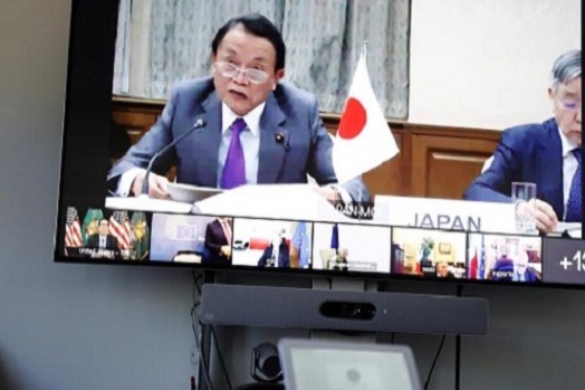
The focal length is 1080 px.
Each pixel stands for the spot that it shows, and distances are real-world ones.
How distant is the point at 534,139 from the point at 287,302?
1.04 m

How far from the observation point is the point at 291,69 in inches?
138

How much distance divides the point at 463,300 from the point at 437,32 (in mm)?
907

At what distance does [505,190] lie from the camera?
3561 millimetres

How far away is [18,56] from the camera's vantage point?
3.68m

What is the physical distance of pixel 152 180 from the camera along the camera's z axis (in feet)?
11.0

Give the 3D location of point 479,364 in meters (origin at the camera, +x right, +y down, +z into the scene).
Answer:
(0.65, 0.59, 3.78)

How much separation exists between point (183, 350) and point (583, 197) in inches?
56.3

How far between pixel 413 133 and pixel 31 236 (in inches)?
51.6

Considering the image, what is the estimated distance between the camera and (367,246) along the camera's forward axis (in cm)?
343

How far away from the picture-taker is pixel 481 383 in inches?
148

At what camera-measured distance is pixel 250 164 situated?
342 centimetres

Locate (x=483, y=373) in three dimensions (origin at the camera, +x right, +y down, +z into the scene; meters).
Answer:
(0.67, 0.62, 3.77)

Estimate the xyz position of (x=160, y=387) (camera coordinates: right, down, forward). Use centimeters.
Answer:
(-44, 63, 360)

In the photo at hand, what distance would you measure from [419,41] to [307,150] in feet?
1.79

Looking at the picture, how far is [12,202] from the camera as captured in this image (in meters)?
3.61

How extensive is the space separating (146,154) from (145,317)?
23.1 inches

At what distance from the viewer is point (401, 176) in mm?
3496
